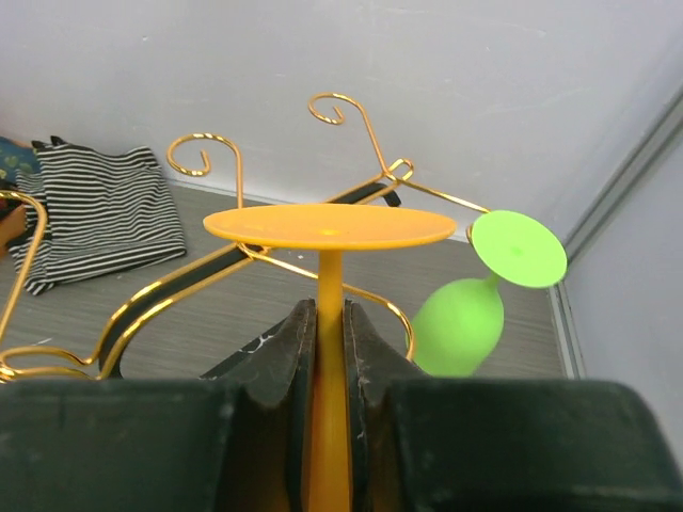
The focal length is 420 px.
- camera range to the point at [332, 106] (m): 0.607
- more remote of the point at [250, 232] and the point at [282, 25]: point at [282, 25]
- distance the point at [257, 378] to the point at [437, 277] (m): 0.601
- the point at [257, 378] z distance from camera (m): 0.080
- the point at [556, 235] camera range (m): 0.710
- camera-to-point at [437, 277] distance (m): 0.656
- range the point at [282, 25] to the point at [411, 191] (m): 0.312
